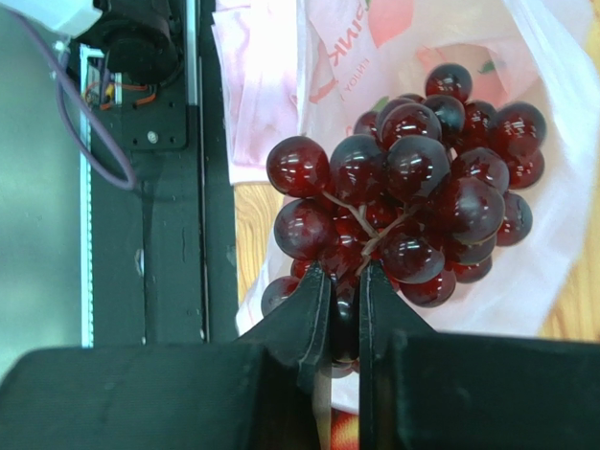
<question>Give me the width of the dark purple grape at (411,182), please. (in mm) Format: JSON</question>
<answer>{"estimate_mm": 19}</answer>
